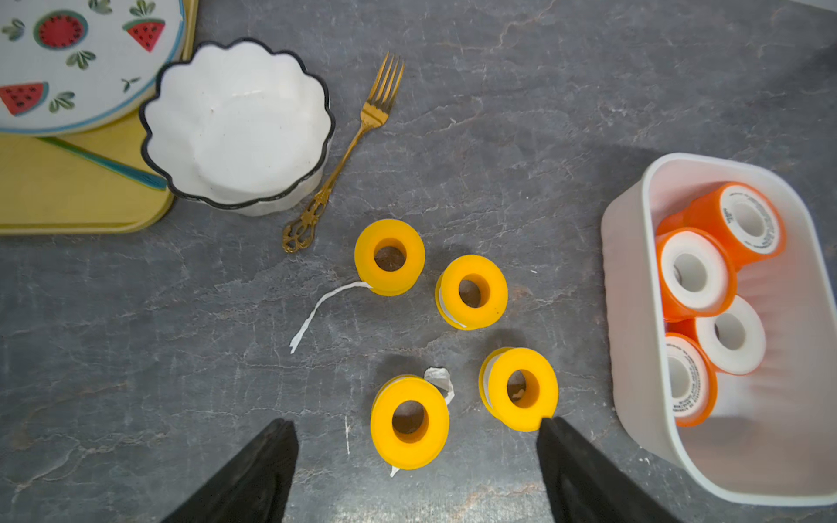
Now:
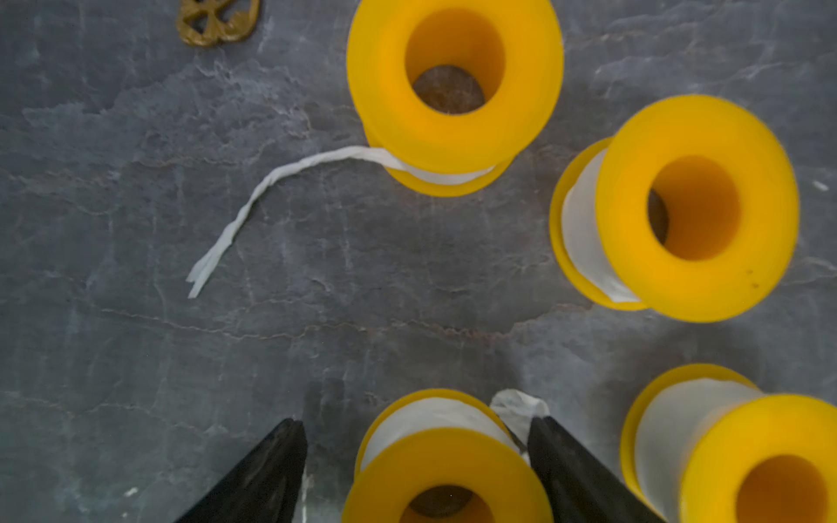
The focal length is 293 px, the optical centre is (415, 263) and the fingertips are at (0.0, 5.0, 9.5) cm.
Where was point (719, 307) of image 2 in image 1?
[488, 321]
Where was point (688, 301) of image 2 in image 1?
[479, 321]
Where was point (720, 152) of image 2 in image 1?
[480, 271]
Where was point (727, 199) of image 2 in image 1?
[485, 285]
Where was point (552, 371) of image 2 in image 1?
[445, 360]
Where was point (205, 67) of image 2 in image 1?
[292, 258]
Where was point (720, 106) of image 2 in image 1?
[477, 257]
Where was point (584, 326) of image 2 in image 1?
[456, 339]
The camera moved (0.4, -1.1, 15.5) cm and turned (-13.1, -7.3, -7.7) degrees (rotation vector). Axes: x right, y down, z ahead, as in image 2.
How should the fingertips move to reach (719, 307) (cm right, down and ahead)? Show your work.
Match in image 1: (488, 321)
Lens distortion: small
Corrected for the turn = (488, 321) rotated by (13.1, 7.3, 7.7) degrees = (523, 266)
Parallax in x = 523 - 719 = -196 px
Pixels from centre = 523 - 415 = 108 px
Depth = (focal length · move right - pixels from centre · move ahead) / parallax = (293 · 0.4 - 108 · 15.5) / (-196) = (117.2 - 1674) / (-196) = -1556.8 / (-196) = 7.9 cm
Right of the camera = (x - centre x) · depth / focal length = (719 - 415) · 7.9 / 293 = 8.2 cm
Down from the camera = (y - centre y) · depth / focal length = (307 - 263) · 7.9 / 293 = 1.2 cm
Offset = (right, down, depth) - fingertips = (8.2, 1.2, 7.9) - (0.0, 5.0, 9.5) = (8.2, -3.8, -1.6) cm
Between the fingers? no
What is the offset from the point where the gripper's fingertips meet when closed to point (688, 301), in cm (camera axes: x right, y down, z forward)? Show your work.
Match in image 1: (479, 321)
Lens distortion: small
Corrected for the turn = (479, 321) rotated by (13.1, 7.3, 7.7) degrees = (513, 265)
Parallax in x = 513 - 688 = -175 px
Pixels from centre = 513 - 415 = 98 px
Depth = (focal length · move right - pixels from centre · move ahead) / parallax = (293 · 0.4 - 98 · 15.5) / (-175) = (117.2 - 1519) / (-175) = -1401.8 / (-175) = 8.0 cm
Right of the camera = (x - centre x) · depth / focal length = (688 - 415) · 8.0 / 293 = 7.5 cm
Down from the camera = (y - centre y) · depth / focal length = (301 - 263) · 8.0 / 293 = 1.0 cm
Offset = (right, down, depth) - fingertips = (7.5, 1.0, 8.0) - (0.0, 5.0, 9.5) = (7.5, -4.0, -1.5) cm
Between the fingers? no
